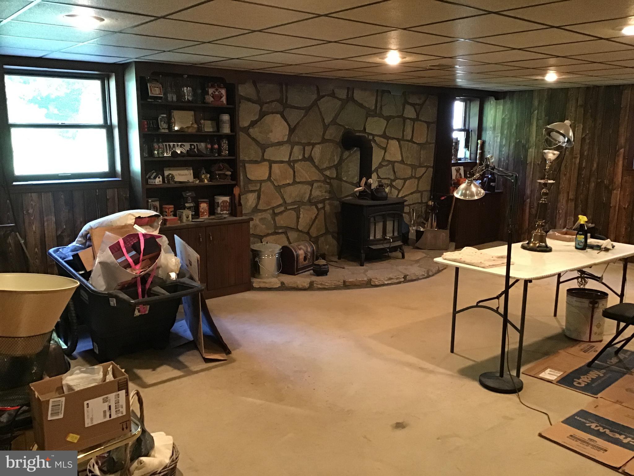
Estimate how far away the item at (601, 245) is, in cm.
451.4
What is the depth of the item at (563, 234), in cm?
491.9
